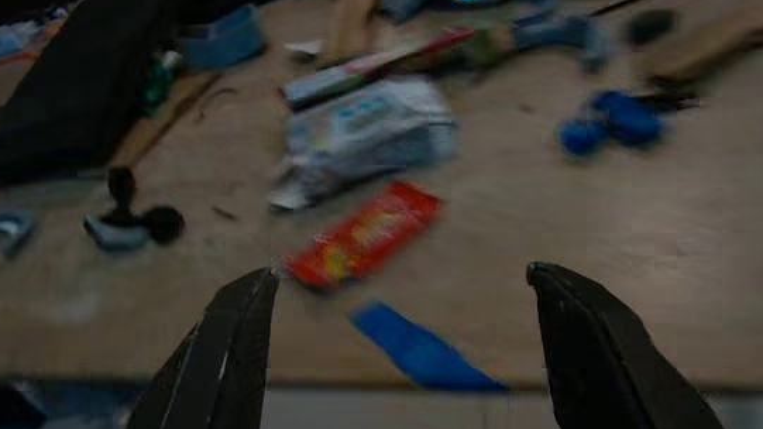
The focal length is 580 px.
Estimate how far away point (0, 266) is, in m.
0.328
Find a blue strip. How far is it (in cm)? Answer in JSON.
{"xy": [435, 364], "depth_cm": 19.6}
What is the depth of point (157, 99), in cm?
45.5
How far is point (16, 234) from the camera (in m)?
0.348
